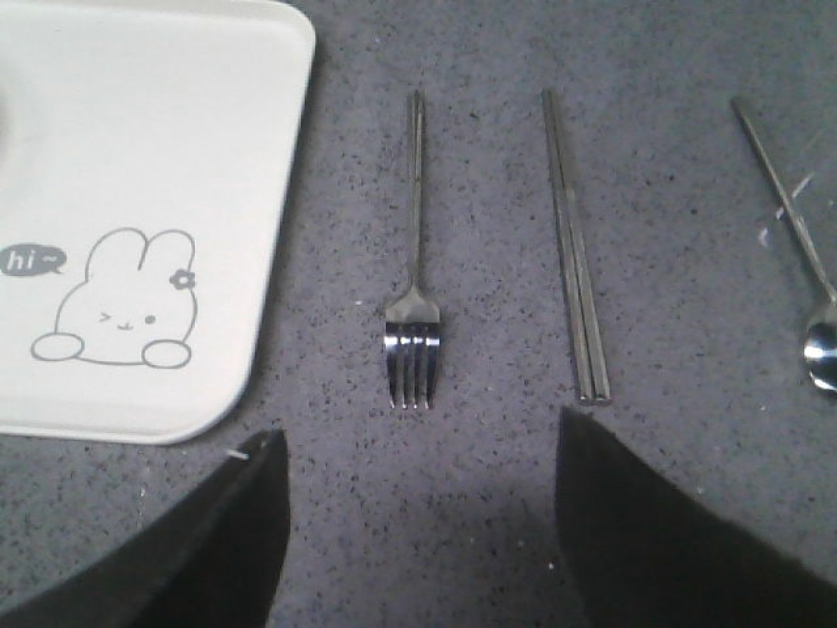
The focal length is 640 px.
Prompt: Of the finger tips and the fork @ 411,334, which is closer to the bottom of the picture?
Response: the finger tips

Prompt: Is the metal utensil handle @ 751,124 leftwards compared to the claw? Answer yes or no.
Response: no

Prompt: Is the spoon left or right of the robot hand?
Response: right

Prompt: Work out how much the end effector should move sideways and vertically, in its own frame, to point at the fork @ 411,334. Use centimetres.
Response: left: 0.6 centimeters, down: 4.3 centimeters

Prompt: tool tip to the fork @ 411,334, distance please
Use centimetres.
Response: approx. 16.7 centimeters

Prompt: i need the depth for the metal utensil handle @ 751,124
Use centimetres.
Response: approx. 35.7 centimeters

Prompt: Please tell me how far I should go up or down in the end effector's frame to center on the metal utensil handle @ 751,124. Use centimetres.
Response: up: 3.5 centimeters

